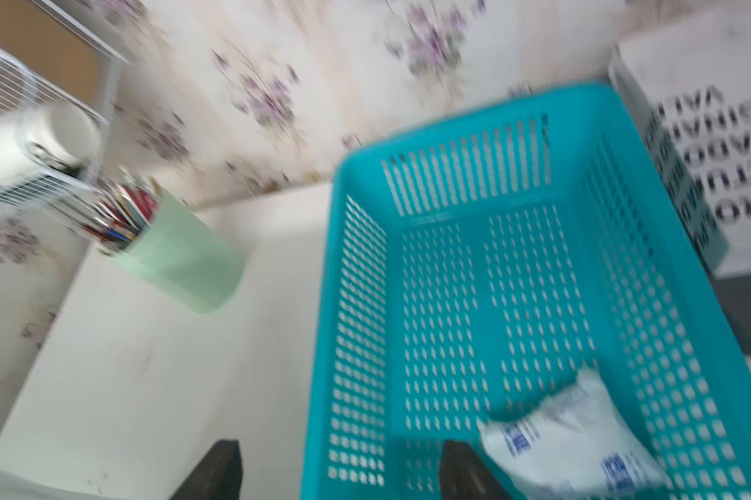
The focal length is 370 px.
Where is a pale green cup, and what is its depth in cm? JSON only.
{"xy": [177, 255], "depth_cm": 46.0}
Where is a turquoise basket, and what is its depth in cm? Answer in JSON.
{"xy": [515, 267], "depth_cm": 37.8}
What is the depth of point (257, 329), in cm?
48.6
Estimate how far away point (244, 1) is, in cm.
42.9
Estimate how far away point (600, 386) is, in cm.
28.1
